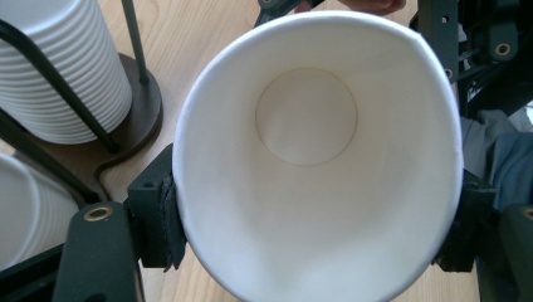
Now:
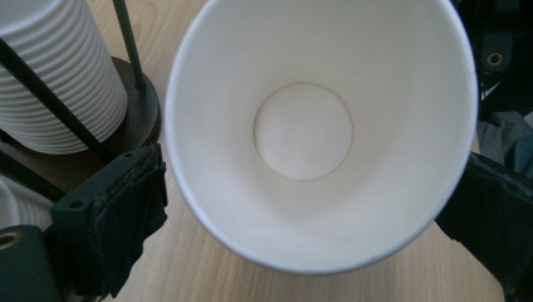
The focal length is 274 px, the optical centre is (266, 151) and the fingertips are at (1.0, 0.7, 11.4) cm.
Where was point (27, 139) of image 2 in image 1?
[39, 129]
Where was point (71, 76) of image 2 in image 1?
[83, 71]
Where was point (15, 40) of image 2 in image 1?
[41, 38]
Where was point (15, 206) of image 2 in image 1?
[36, 190]
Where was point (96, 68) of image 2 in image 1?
[105, 64]
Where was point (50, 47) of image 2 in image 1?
[68, 44]
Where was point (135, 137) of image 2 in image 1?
[139, 129]
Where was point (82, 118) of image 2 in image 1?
[92, 110]
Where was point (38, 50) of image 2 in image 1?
[57, 48]
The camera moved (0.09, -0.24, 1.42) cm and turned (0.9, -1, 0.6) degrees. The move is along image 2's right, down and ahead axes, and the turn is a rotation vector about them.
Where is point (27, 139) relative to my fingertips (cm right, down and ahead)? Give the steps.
Same point in image 1: (39, 129)
Lens distortion: small
With the camera's turn undone = (39, 129) rotated by (-0.9, 1, -0.6) degrees = (47, 136)
Disparity in x = 47 - 27 = 20 px
Pixels from centre = 47 - 266 = -219 px
Depth = (focal length · move right - pixels from centre · move ahead) / disparity = (274 · 0.09 - (-219) · 1.42) / 20 = (24.66 - (-310.98)) / 20 = 335.64 / 20 = 16.8 cm
Right of the camera ≈ -14.9 cm
Down from the camera ≈ -0.8 cm
Offset = (right, down, depth) - fingertips = (-14.9, -0.8, 16.8) - (1.0, 0.7, 11.4) = (-15.9, -1.5, 5.4) cm
Between the fingers? no
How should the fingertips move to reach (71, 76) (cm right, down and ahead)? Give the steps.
Same point in image 1: (83, 71)
Lens distortion: small
With the camera's turn undone = (83, 71) rotated by (-0.9, 1, -0.6) degrees = (90, 78)
Disparity in x = 90 - 71 = 19 px
Pixels from centre = 90 - 266 = -176 px
Depth = (focal length · move right - pixels from centre · move ahead) / disparity = (274 · 0.09 - (-176) · 1.42) / 19 = (24.66 - (-249.92)) / 19 = 274.58 / 19 = 14.5 cm
Right of the camera ≈ -10.5 cm
Down from the camera ≈ -4.0 cm
Offset = (right, down, depth) - fingertips = (-10.5, -4.0, 14.5) - (1.0, 0.7, 11.4) = (-11.5, -4.7, 3.1) cm
Between the fingers? no
